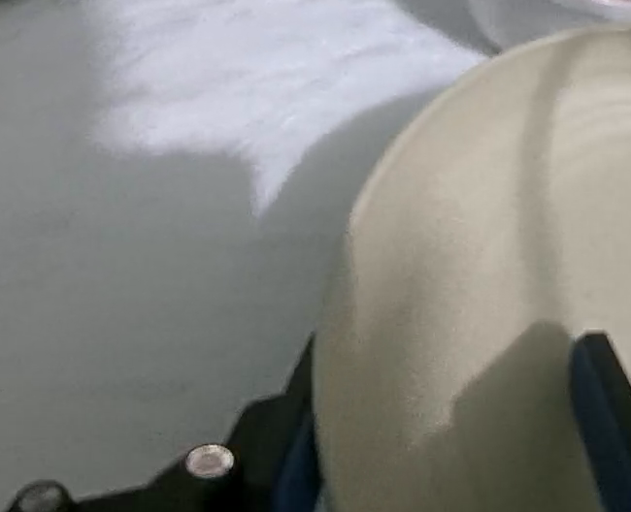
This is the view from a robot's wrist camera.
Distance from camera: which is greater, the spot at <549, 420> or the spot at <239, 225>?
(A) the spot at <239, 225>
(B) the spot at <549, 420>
(A)
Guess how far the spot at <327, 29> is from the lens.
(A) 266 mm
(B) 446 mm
(A)
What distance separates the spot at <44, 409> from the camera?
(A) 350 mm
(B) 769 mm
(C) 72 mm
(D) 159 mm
(D)
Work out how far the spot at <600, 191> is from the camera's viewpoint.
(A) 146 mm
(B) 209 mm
(A)
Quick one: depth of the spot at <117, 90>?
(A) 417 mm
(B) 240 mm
(B)
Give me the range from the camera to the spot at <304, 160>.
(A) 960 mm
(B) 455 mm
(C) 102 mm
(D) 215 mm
(D)
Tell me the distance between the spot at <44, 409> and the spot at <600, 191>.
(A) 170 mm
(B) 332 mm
(A)
